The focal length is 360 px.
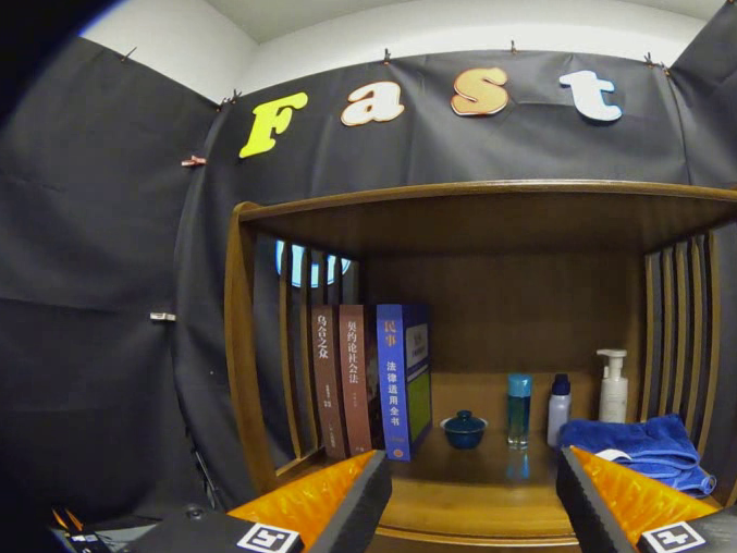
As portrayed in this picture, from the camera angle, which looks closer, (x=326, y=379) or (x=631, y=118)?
(x=326, y=379)

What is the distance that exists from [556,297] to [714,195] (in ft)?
1.230

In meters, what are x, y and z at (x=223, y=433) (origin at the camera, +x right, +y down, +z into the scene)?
(-0.620, 0.658, 1.201)

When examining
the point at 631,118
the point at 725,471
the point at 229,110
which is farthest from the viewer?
the point at 229,110

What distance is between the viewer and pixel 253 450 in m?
0.348

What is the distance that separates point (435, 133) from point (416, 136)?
68 mm

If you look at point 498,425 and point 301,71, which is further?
point 301,71

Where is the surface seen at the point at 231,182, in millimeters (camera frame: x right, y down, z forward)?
(-613, -458, 1413)

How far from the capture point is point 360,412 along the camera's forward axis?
47.3cm

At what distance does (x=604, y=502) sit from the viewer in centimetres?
6.5

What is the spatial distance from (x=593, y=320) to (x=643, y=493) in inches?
21.72

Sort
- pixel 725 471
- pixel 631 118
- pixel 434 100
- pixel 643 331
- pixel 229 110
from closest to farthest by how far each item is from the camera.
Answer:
pixel 725 471 → pixel 643 331 → pixel 631 118 → pixel 434 100 → pixel 229 110

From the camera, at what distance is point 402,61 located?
125.7 cm

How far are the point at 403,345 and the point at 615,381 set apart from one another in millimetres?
334

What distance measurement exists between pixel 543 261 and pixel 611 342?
0.206 metres

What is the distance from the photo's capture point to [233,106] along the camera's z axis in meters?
1.565

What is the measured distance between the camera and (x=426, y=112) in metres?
1.140

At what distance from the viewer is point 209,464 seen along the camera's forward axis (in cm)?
122.2

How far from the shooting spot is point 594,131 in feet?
2.862

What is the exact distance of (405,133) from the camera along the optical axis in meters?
1.154

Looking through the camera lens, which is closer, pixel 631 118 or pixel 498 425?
pixel 498 425

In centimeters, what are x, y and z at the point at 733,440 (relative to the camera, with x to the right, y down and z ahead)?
(33.5, 18.0, 16.7)

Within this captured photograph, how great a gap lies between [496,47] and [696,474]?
64.65 inches
